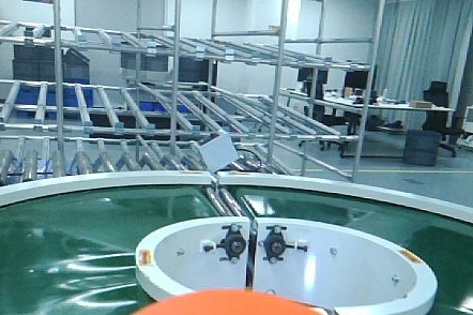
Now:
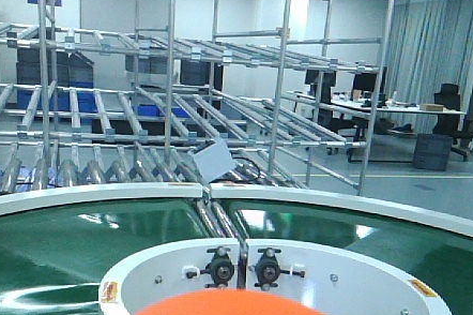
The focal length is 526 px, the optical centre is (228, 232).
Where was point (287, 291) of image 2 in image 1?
[291, 264]
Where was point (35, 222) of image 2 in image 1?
[65, 204]
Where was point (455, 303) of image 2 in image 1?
[439, 270]
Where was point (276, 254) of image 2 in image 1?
[282, 231]
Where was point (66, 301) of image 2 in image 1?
[107, 266]
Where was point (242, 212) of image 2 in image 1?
[248, 197]
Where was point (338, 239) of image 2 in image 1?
[336, 220]
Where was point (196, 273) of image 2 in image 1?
[212, 247]
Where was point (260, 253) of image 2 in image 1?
[268, 230]
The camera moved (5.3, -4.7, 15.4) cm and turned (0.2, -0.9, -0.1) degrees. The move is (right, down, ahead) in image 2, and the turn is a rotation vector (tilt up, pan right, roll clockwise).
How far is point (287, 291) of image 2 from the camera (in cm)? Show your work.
Same point in image 1: (291, 264)
Lens distortion: small
Without the rotation = (291, 264) rotated by (-0.2, 0.9, 0.1) degrees = (299, 266)
Shift in y = 266 − 291 = -25 px
Pixels from centre = 266 − 232 = 34 px
Depth = (focal length × move down − pixels from centre × move ahead) / shift = (526 × (-4.7) − 34 × 15.4) / (-25) = (-2472.2 − 523.6) / (-25) = -2995.8 / (-25) = 119.8 cm
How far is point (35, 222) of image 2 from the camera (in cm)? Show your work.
Same point in image 1: (65, 204)
Lens distortion: small
Without the rotation = (65, 204) rotated by (-0.2, 0.9, 0.1) degrees = (74, 206)
Shift in x = 74 − 35 = 39 px
Pixels from centre = 74 − 228 = -154 px
Depth = (focal length × move right − pixels from centre × move ahead) / shift = (526 × 5.3 − (-154) × 15.4) / 39 = (2787.8 − (-2371.6)) / 39 = 5159.4 / 39 = 132.3 cm
